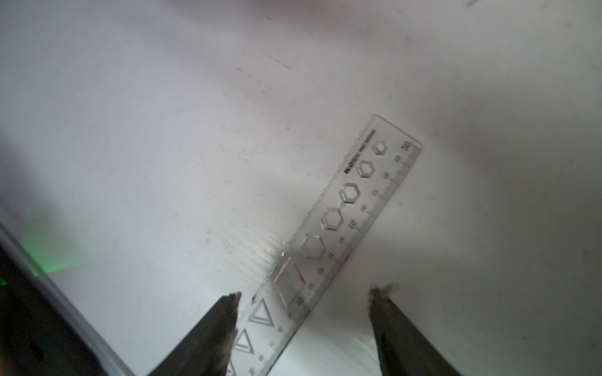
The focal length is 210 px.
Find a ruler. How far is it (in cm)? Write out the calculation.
Position in the image: (371, 174)
Endpoints: (292, 238), (339, 269)
Apparent size = sqrt((339 - 292)^2 + (269 - 238)^2) = 56 px
True size: about 3.0 cm
Depth = focal length * true size / apparent size = 210 * 3.0 / 56 = 11.2 cm
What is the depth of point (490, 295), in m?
0.100
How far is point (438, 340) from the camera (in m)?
0.104
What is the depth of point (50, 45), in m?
0.164
